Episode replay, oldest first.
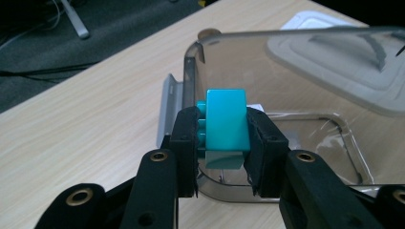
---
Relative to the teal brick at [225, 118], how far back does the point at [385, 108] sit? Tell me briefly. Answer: Roughly 7.6 in farther from the camera.
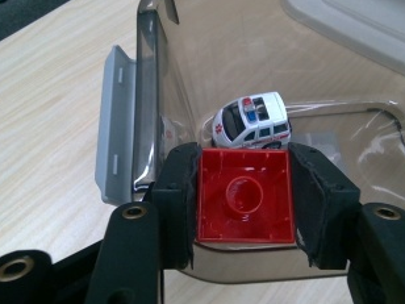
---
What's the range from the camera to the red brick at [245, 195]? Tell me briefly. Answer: Roughly 4.0 in from the viewpoint.
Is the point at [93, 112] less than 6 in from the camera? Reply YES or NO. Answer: NO
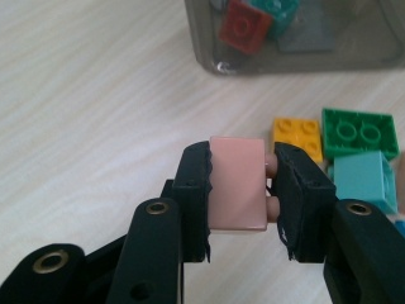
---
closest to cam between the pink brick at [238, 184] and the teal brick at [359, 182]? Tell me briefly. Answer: Closer: the pink brick
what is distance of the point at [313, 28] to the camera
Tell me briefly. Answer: Roughly 9.7 in.
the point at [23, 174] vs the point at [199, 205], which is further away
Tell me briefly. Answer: The point at [23, 174], I'd say.
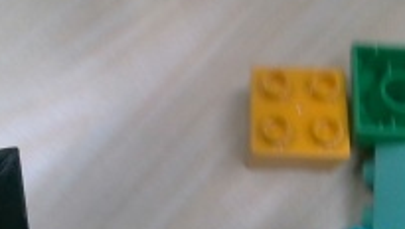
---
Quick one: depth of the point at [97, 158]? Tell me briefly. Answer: Somewhere near 6.2 in.
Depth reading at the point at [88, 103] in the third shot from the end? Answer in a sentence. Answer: It's 11.2 in away.
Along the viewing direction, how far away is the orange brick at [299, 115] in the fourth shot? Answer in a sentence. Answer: I'd say 5.6 in.
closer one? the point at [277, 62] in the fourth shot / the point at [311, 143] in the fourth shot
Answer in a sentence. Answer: It looks like the point at [311, 143] in the fourth shot is nearer.
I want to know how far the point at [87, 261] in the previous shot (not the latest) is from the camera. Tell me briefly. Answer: About 2.6 in.
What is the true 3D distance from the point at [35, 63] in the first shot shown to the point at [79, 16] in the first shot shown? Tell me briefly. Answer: About 21.4 in.
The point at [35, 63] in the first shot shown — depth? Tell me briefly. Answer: Depth: 53.6 in.
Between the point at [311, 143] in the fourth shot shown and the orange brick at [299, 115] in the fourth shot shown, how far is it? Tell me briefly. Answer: Looks like 0.4 in.
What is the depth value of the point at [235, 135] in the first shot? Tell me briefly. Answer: 3.7 in.
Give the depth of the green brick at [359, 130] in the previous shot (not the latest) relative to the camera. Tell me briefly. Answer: 7.0 in, roughly.
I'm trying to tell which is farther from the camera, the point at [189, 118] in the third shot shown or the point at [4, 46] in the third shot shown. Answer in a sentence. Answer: I'd go with the point at [4, 46] in the third shot shown.
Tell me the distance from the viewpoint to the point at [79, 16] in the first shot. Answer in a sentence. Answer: The depth is 64.9 in.
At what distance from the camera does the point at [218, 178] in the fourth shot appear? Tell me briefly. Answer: Looks like 6.1 in.
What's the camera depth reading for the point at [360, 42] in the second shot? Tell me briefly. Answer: Roughly 11.2 in from the viewpoint.
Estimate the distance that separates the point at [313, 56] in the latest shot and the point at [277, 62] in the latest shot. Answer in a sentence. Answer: My estimate is 0.6 in.
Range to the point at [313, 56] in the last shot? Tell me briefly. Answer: Looks like 6.8 in.
